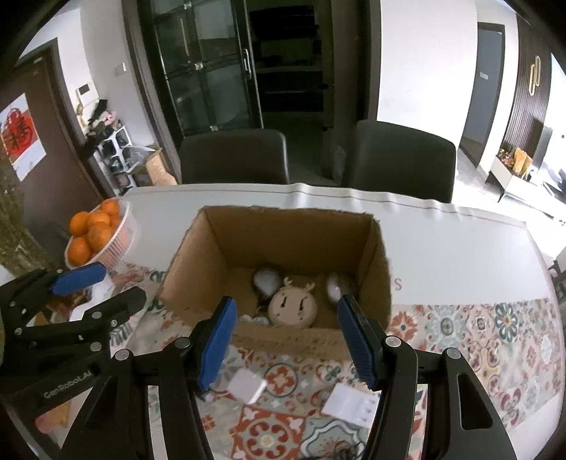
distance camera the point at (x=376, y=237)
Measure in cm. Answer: 23.3 cm
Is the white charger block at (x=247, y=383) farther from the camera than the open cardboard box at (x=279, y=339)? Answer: yes
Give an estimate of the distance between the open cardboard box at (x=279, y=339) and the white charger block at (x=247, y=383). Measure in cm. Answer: 10.6 cm
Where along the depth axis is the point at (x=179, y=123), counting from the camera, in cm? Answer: 133.7 cm
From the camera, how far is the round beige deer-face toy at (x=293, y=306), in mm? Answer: 302 mm
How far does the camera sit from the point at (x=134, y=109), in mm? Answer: 1132 mm
